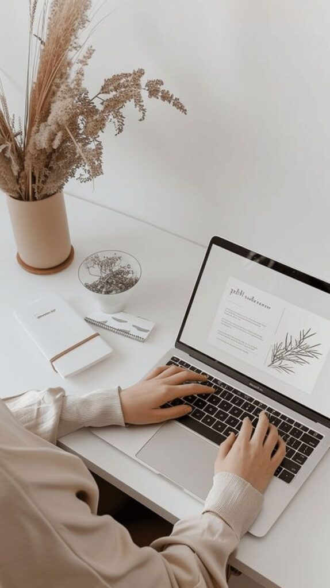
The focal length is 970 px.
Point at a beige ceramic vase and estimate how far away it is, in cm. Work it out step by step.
Location: (41, 233)
Edges: (32, 201), (52, 273)
Span in the image = sqrt((52 - 32)^2 + (273 - 201)^2) = 75 px
Physical span: about 13.2 cm
Depth = focal length * physical span / span in the image = 970 * 13.2 / 75 = 170.7 cm
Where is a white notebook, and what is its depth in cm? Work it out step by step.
Location: (62, 335)
Edges: (27, 304), (94, 363)
Span in the image = sqrt((94 - 27)^2 + (363 - 304)^2) = 89 px
Physical span: about 14.9 cm
Depth = focal length * physical span / span in the image = 970 * 14.9 / 89 = 162.4 cm
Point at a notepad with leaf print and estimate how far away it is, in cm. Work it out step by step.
Location: (122, 324)
Edges: (85, 316), (151, 331)
Span in the image = sqrt((151 - 85)^2 + (331 - 316)^2) = 68 px
Physical span: about 11.4 cm
Depth = focal length * physical span / span in the image = 970 * 11.4 / 68 = 162.6 cm
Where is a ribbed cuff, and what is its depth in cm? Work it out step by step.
Location: (234, 501)
Edges: (214, 475), (251, 524)
Span in the image = sqrt((251 - 214)^2 + (524 - 475)^2) = 61 px
Physical span: about 8.6 cm
Depth = focal length * physical span / span in the image = 970 * 8.6 / 61 = 136.8 cm
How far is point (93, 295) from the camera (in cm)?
164.5
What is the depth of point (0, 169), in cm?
160.0
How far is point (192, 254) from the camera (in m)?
1.79
